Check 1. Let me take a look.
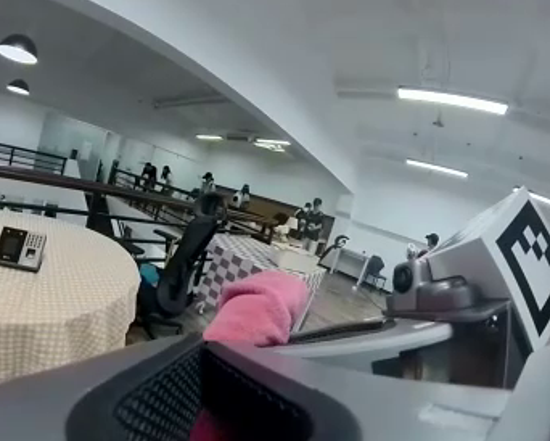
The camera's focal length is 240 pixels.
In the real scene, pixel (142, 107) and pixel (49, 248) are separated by 7.26m, point to point.
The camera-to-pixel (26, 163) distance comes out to 4.24m.
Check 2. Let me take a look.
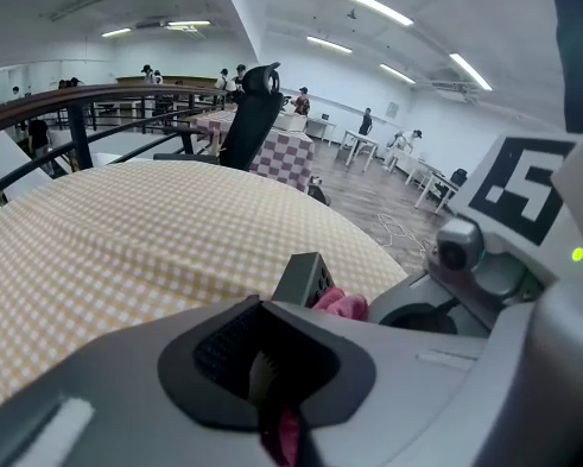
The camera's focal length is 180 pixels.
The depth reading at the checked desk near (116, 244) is 0.20m.
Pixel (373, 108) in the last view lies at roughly 5.62m from the camera.
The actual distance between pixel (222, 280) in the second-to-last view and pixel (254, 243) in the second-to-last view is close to 0.75m.
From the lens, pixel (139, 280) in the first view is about 0.90m away.
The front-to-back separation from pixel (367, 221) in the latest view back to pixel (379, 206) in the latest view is 0.52m.
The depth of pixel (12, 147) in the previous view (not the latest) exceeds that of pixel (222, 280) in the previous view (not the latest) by 1.73m.
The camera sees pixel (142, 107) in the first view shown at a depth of 6.25m.
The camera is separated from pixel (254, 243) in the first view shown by 2.60m.
